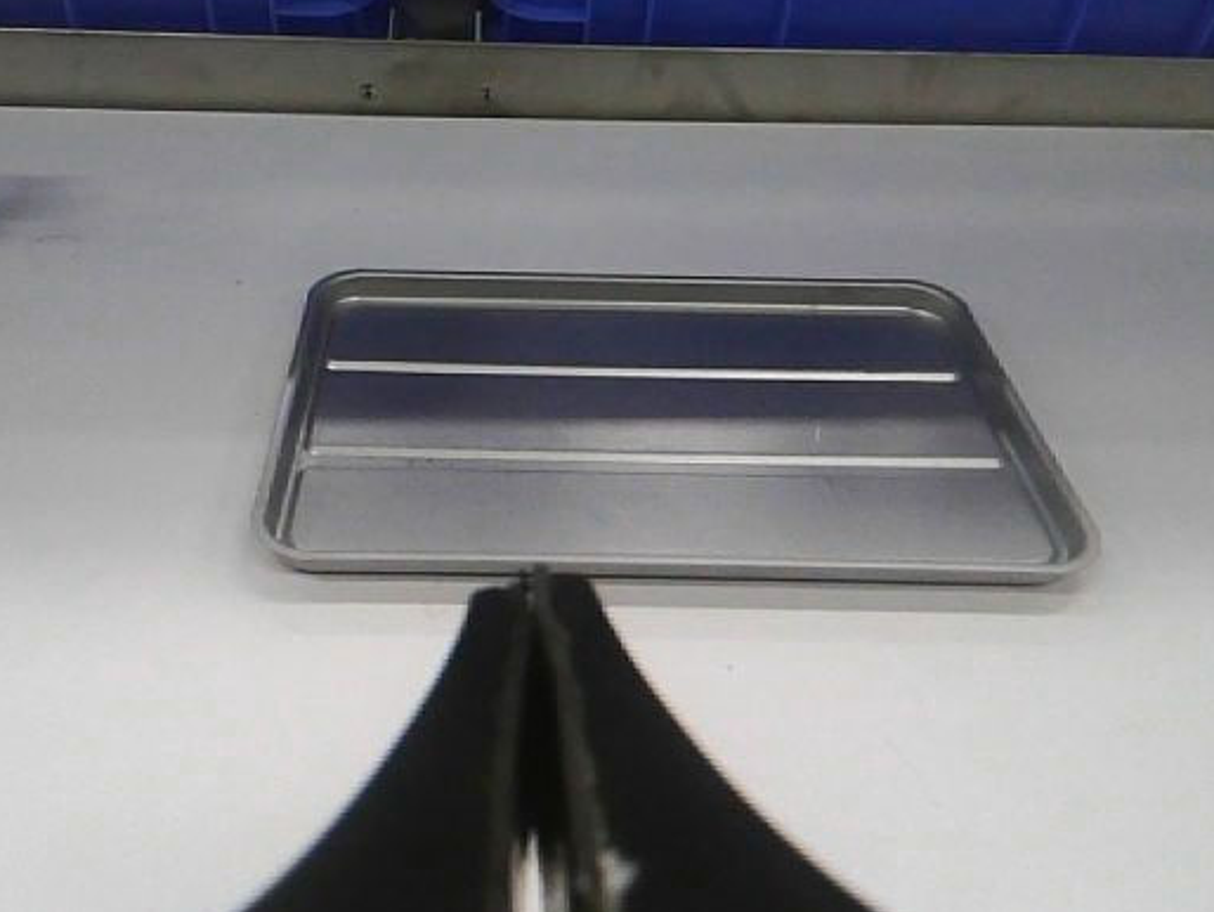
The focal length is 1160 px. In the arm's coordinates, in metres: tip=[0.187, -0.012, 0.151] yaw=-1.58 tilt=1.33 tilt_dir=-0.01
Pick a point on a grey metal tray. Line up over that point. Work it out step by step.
Grey metal tray: pixel (643, 426)
Where the gripper would land: below the picture
Error right in the picture ≈ 0.038 m
Error up in the picture ≈ 0.218 m
Picture right, in the arm's axes = (cos(yaw), sin(yaw)) = (cos(-1.58), sin(-1.58)) = (-0.009, -1.000)
Picture up, in the arm's axes = (-sin(yaw), cos(yaw)) = (1.000, -0.009)
Move = error right × picture right + error up × picture up = 0.038 × (-0.009, -1.000) + 0.218 × (1.000, -0.009) = (0.218, -0.040) m
Goal = tip + move = (0.187, -0.012) + (0.218, -0.040) = (0.405, -0.052) m
Distance to move = √(0.218² + (-0.040)²) = 0.222 m
Lined up before moving (within 0.02 m)? 0.222 ≥ 0.02, so no
